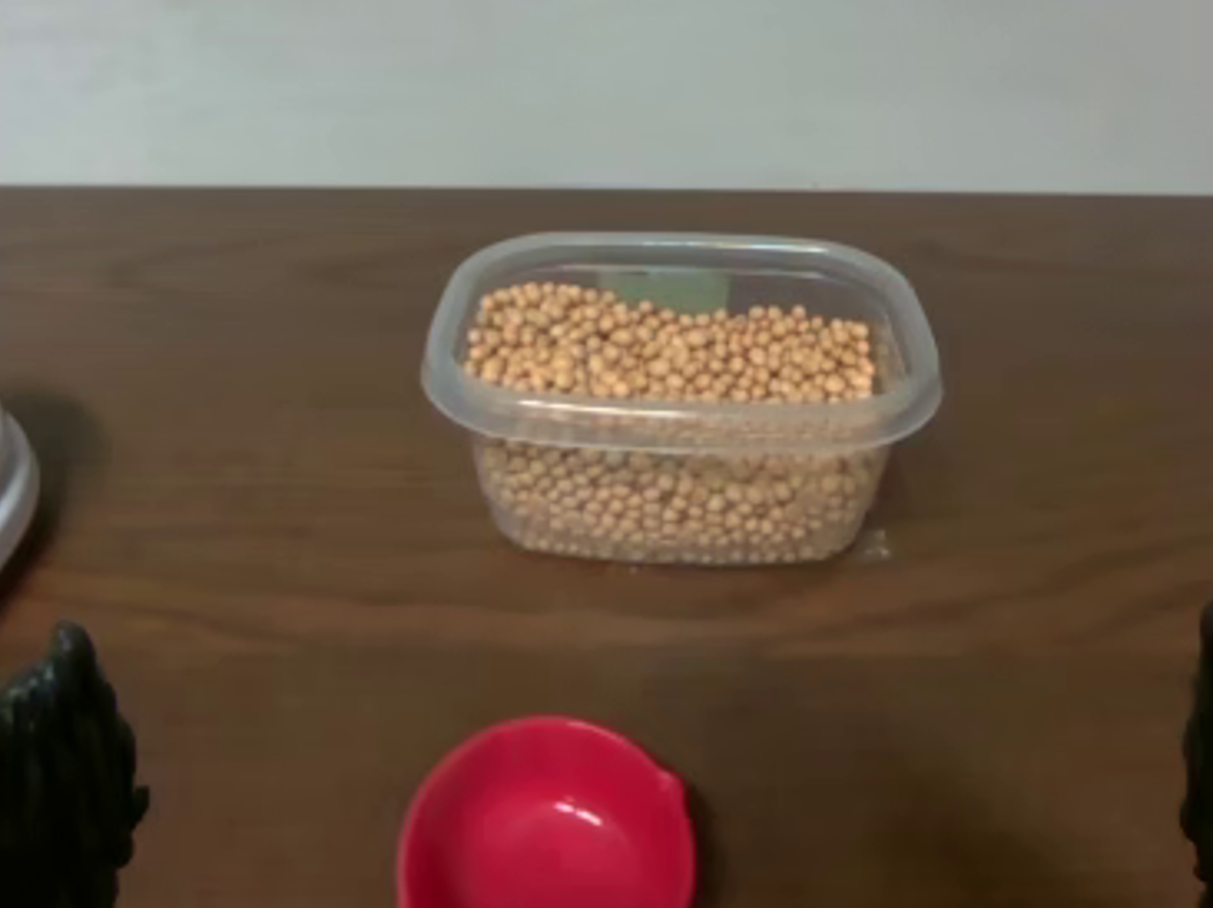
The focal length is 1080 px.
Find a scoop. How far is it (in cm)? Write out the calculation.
Pixel: (551, 836)
Endpoints: (405, 833), (691, 833)
Size in pixels = 691 - 405 = 286 px
True size ~ 6.4 cm
Depth = focal length * true size / size in pixels = 1080 * 6.4 / 286 = 24.2 cm
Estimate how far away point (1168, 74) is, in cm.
59.8
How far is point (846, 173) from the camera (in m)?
0.624
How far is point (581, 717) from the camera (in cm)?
30.4
